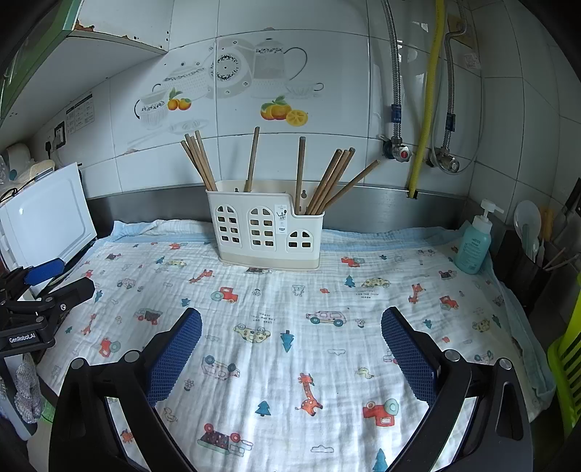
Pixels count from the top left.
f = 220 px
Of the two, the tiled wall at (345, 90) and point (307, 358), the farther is the tiled wall at (345, 90).
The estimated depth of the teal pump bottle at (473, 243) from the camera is 0.35 m.
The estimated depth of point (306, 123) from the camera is 0.42 m.
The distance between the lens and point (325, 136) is 0.43 m.
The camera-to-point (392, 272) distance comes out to 0.38 m.
